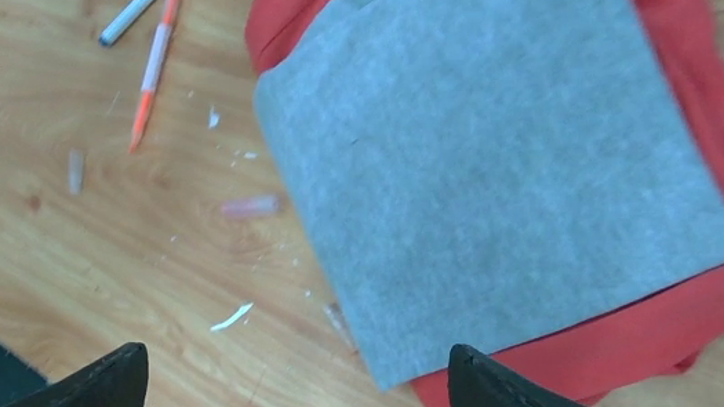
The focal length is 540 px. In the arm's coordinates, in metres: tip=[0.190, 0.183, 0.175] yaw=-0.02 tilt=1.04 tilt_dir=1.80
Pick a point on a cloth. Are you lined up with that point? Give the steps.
Cloth: pixel (490, 102)
Spot straight below the gripper: (391, 354)
Offset right in the image ≈ 0.055 m
Offset up in the image ≈ 0.119 m
Image right, in the arm's axes = (cos(yaw), sin(yaw)) = (cos(-0.02), sin(-0.02)) = (1.000, -0.020)
Image up, in the arm's axes = (-sin(yaw), cos(yaw)) = (0.020, 1.000)
Move = offset right × image right + offset up × image up = 0.055 × (1.000, -0.020) + 0.119 × (0.020, 1.000) = (0.057, 0.118) m
New position = tip + move = (0.190, 0.183) + (0.057, 0.118) = (0.247, 0.301) m
Distance to move = √(0.057² + 0.118²) = 0.131 m
Lined up (within 0.02 m)? 0.131 ≥ 0.02, so no
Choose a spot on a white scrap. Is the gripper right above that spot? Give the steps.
White scrap: pixel (239, 315)
Spot straight below the gripper: (391, 354)
Offset right in the image ≈ -0.104 m
Offset up in the image ≈ 0.024 m
Image right, in the arm's axes = (cos(yaw), sin(yaw)) = (cos(-0.02), sin(-0.02)) = (1.000, -0.020)
Image up, in the arm's axes = (-sin(yaw), cos(yaw)) = (0.020, 1.000)
Move = offset right × image right + offset up × image up = -0.104 × (1.000, -0.020) + 0.024 × (0.020, 1.000) = (-0.104, 0.026) m
New position = tip + move = (0.190, 0.183) + (-0.104, 0.026) = (0.086, 0.209) m
Distance to move = √((-0.104)² + 0.026²) = 0.107 m
Lined up (within 0.02 m)? 0.107 ≥ 0.02, so no
